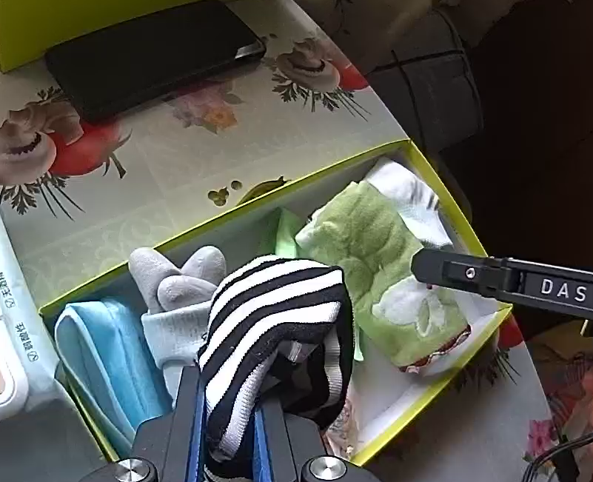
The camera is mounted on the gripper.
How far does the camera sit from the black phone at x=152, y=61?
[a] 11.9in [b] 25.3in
a

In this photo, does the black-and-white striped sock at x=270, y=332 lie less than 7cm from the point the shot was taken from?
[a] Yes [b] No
b

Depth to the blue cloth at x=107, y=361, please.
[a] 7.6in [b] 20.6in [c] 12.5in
a

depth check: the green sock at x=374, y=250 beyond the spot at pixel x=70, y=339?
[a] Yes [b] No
a

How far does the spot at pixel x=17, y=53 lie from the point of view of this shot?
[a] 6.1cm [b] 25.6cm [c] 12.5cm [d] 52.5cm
b

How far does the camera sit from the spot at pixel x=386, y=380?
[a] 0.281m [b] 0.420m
a

